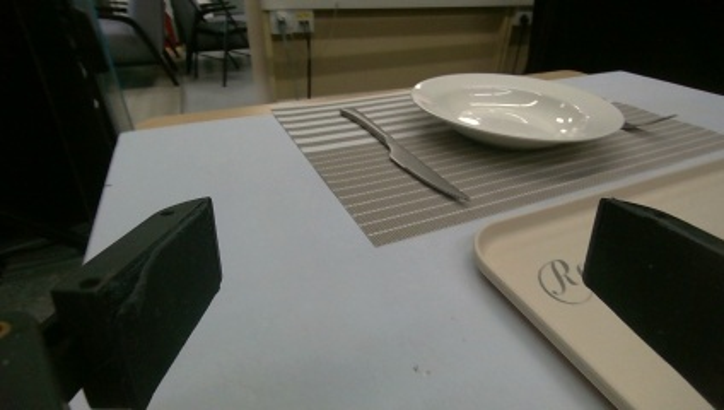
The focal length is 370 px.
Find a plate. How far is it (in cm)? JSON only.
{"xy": [516, 111], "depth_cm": 44.8}
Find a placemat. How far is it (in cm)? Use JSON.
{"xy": [506, 178], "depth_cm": 32.5}
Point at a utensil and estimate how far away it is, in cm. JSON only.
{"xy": [661, 118], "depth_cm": 46.6}
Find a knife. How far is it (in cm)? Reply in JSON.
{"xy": [403, 158], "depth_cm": 34.8}
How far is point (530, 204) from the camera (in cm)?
29.1
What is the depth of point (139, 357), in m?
0.06
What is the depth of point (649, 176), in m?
0.34
